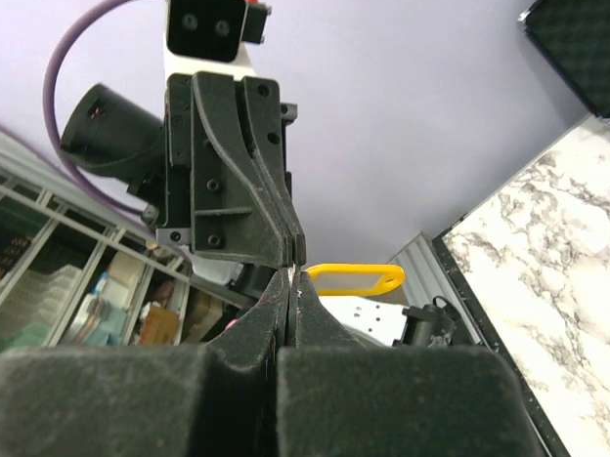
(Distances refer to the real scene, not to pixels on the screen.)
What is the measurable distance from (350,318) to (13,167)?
591 millimetres

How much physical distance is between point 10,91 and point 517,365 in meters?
0.848

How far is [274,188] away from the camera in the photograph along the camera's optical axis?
0.177 m

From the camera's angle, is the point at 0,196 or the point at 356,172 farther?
the point at 0,196

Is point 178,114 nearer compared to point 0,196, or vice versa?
point 178,114

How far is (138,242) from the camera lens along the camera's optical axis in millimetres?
2738

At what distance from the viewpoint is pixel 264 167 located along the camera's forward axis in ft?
0.616

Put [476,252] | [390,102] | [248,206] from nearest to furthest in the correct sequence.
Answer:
[248,206], [390,102], [476,252]

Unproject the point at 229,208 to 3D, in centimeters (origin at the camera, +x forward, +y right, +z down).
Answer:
(20.6, -4.0, -1.1)

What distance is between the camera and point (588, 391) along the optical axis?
17.83 inches

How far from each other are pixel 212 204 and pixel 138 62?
0.467m

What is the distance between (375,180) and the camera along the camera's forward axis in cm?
73.1

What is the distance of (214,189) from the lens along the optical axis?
21.1cm

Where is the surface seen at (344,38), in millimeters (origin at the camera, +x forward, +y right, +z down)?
(577, 60, -287)

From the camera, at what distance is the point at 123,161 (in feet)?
0.883

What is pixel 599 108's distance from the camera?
1.846 feet

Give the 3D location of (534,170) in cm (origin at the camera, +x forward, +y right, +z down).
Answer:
(67.4, 40.9, -10.4)

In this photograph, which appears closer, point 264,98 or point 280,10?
point 264,98

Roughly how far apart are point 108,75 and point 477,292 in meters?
0.682

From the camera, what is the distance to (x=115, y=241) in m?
2.550

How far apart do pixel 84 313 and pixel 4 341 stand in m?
0.353

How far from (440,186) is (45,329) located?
84.34 inches

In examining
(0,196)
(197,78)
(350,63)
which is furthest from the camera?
(0,196)
